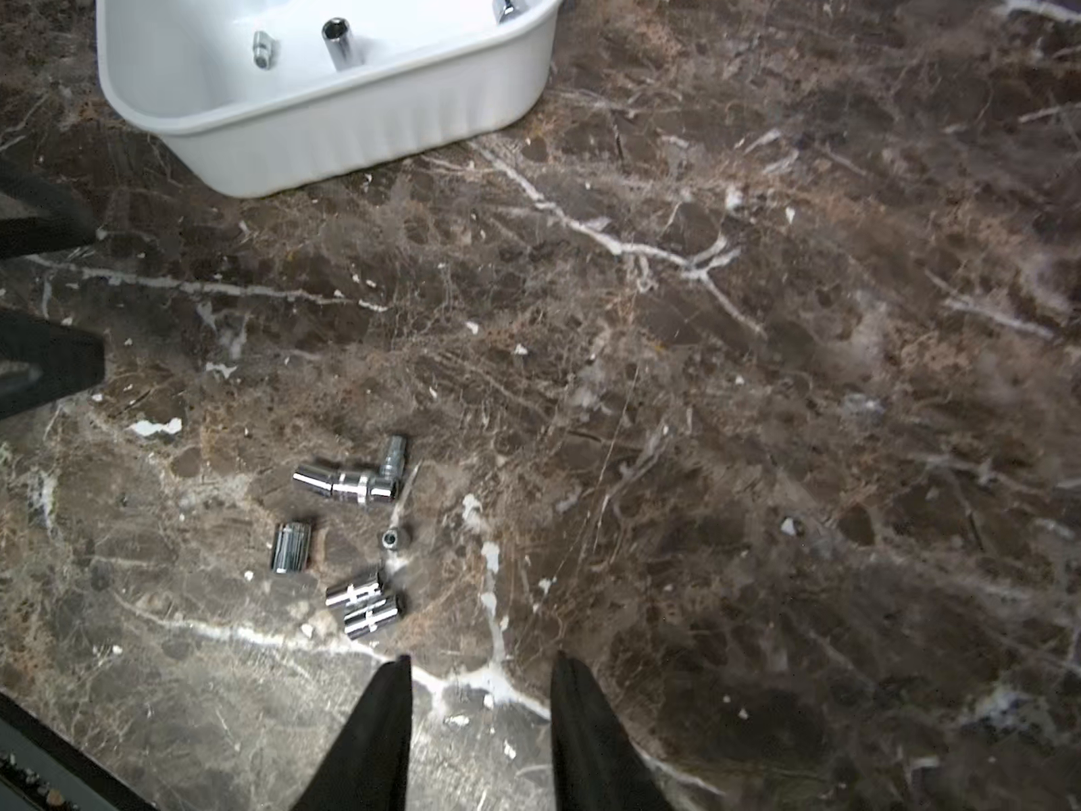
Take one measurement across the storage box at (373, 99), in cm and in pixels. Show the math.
Physical span ≈ 22.5 cm
Opposite edges: (105, 99), (538, 99)
Apparent span = 538 - 105 = 433 px
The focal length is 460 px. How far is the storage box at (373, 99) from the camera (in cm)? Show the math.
Depth = focal length * physical span / apparent span = 460 * 22.5 / 433 = 23.9 cm
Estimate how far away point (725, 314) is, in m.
0.24
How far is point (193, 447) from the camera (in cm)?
24.5
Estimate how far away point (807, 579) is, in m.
0.20
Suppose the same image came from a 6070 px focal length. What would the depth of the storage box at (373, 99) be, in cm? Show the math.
Depth = focal length * physical span / apparent span = 6070 * 22.5 / 433 = 315.4 cm
